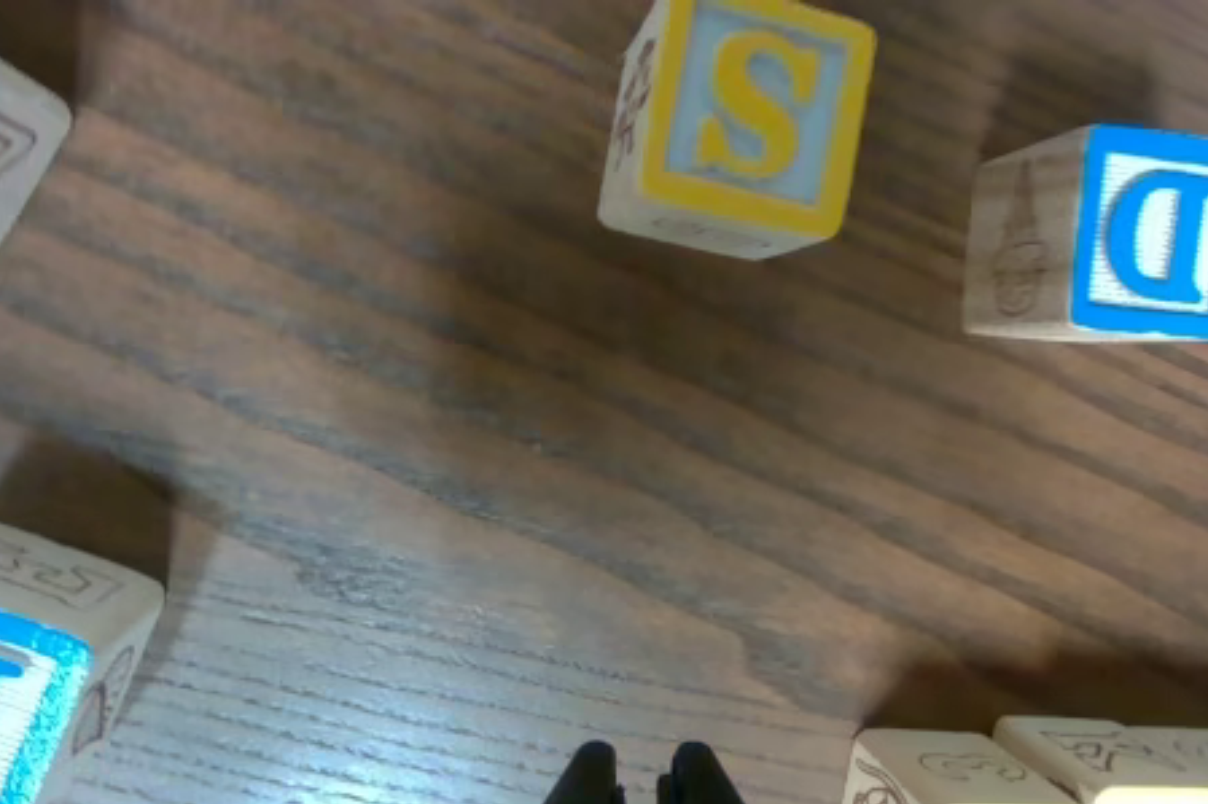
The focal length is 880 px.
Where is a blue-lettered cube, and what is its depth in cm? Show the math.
Pixel: (1107, 237)
Edges: (1100, 340), (1116, 128)
Size in pixels = sqrt((1116 - 1100)^2 + (340 - 128)^2) = 213 px
True size: about 3.1 cm
Distance from the camera = focal length * true size / size in pixels = 880 * 3.1 / 213 = 12.8 cm
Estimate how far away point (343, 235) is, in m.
0.138
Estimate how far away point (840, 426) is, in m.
0.159
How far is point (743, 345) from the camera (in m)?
0.153
